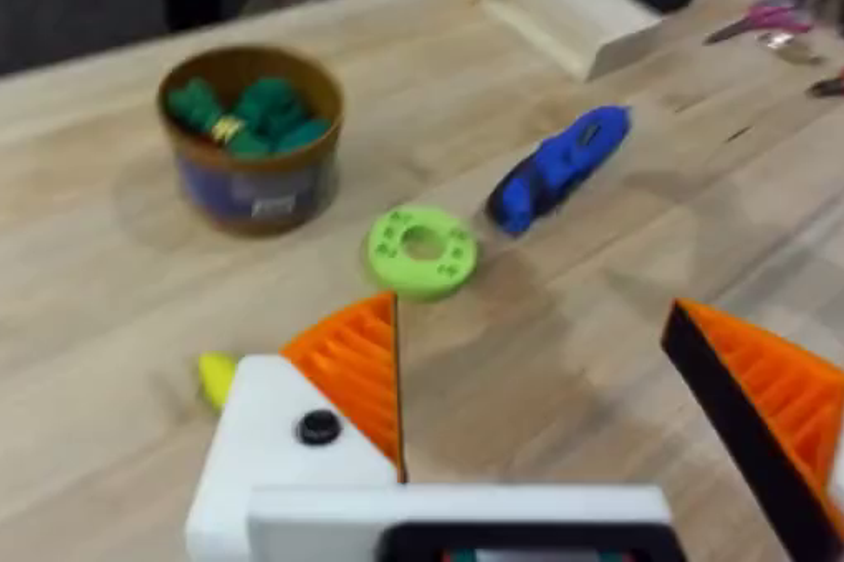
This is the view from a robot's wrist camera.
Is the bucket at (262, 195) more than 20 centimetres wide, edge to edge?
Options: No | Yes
No

